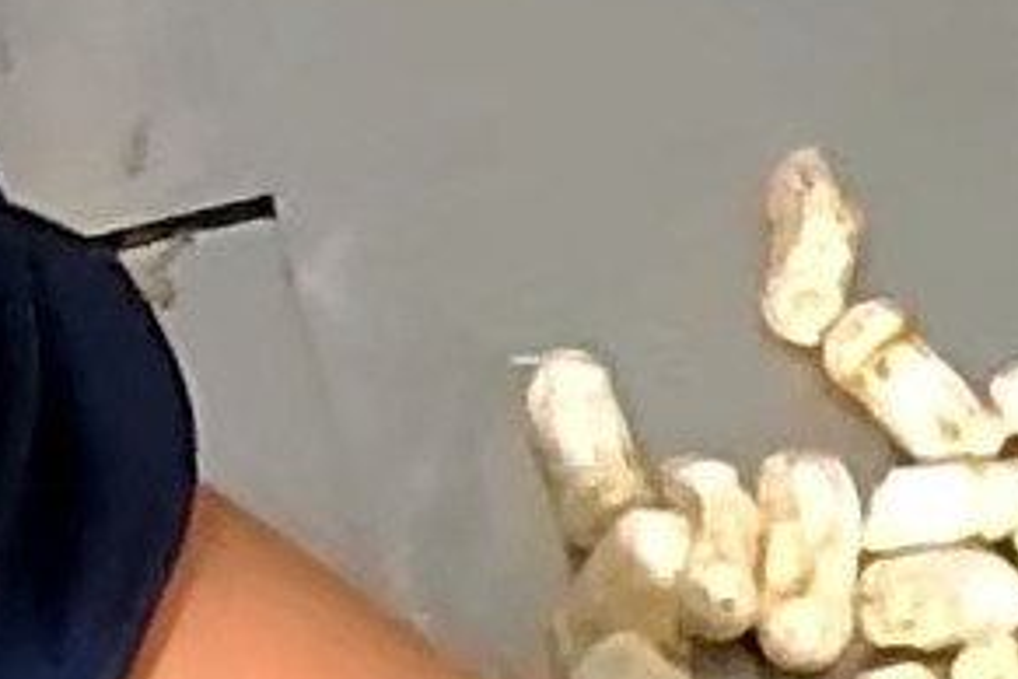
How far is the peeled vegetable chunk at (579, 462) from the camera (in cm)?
53.7
